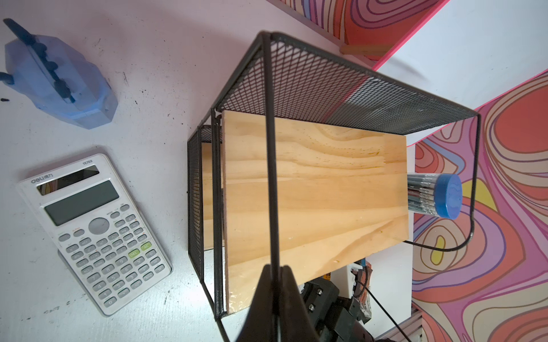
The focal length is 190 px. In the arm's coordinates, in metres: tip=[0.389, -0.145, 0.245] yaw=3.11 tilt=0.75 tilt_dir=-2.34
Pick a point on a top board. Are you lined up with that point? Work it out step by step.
Top board: pixel (341, 168)
Where the gripper would land if lowered vertically: (232, 244)
Gap right in the image ≈ 0.123 m
Gap up in the image ≈ 0.058 m
Image right, in the arm's axes = (cos(yaw), sin(yaw)) = (cos(3.11), sin(3.11)) = (-1.000, 0.032)
Image up, in the arm's axes = (-sin(yaw), cos(yaw)) = (-0.032, -1.000)
Move = gap right * image right + gap up * image up = 0.123 * (-1.000, 0.032) + 0.058 * (-0.032, -1.000) = (-0.125, -0.054) m
Target = tip + move = (0.389, -0.145) + (-0.125, -0.054) = (0.264, -0.199) m
Distance to move = sqrt((-0.125)^2 + (-0.054)^2) = 0.136 m
Lined up (within 0.02 m)? 0.136 >= 0.02, so no
